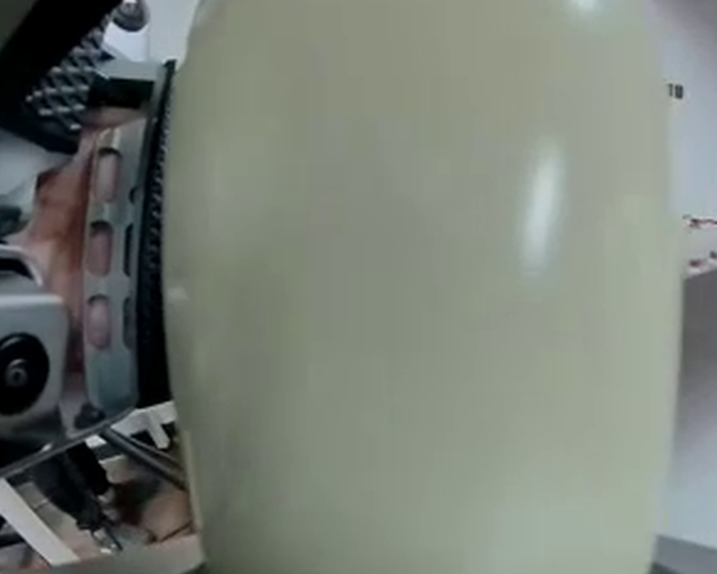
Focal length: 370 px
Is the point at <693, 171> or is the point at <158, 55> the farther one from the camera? The point at <693, 171>.
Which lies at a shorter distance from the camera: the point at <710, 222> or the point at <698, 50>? The point at <698, 50>.
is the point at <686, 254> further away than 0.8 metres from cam Yep.
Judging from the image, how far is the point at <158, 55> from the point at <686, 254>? 2.99 metres.
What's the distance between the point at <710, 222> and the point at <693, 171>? 0.39 metres.
